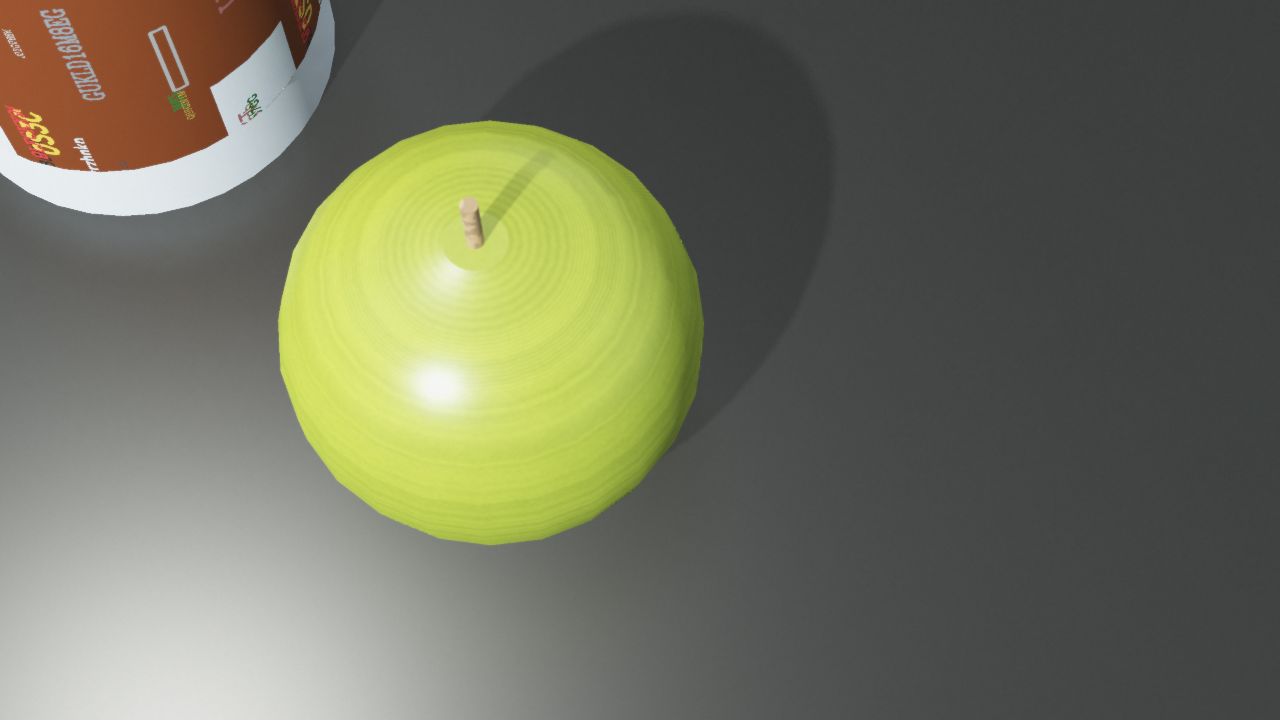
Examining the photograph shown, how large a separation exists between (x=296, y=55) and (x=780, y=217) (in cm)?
8.6

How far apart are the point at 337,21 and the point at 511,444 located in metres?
0.12

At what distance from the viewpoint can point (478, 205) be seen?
27.0cm

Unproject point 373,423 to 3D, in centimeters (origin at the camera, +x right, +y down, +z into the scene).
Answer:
(-3.6, 0.9, 26.9)

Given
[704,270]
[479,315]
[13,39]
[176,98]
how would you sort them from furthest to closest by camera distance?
[704,270] → [176,98] → [13,39] → [479,315]

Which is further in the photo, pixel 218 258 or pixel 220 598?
pixel 218 258

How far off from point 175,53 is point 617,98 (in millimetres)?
81

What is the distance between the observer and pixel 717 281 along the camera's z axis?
329 mm

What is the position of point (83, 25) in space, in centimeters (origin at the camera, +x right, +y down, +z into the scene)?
(-8.1, -4.9, 28.5)

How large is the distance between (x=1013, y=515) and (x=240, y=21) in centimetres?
14.4

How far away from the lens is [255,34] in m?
0.31

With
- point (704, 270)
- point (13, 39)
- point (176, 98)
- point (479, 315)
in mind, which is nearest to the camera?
point (479, 315)

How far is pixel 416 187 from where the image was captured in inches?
10.74

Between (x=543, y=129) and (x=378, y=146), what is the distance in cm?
6.3

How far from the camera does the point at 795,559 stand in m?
0.31

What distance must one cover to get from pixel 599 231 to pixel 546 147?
0.65 inches

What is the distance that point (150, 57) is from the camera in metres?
0.30

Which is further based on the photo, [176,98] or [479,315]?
[176,98]

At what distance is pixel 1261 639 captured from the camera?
0.30m

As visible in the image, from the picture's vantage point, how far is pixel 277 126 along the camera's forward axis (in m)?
0.33

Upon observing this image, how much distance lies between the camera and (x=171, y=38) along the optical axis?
29.6 centimetres

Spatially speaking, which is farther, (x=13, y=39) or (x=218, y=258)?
(x=218, y=258)

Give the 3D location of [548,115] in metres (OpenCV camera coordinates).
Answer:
(-0.016, -0.043, 0.343)
